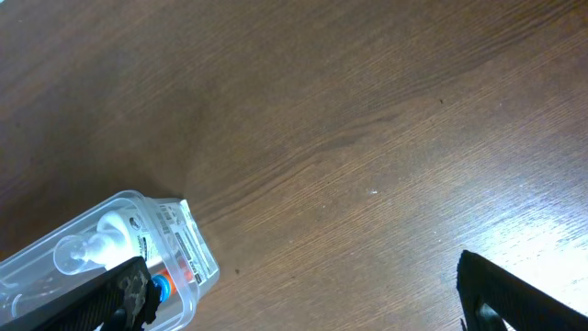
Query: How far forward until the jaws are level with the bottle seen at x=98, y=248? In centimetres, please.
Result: Around 12.3 cm.
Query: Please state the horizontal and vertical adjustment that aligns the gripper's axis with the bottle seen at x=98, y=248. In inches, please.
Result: 6.4 in left and 3.8 in down.
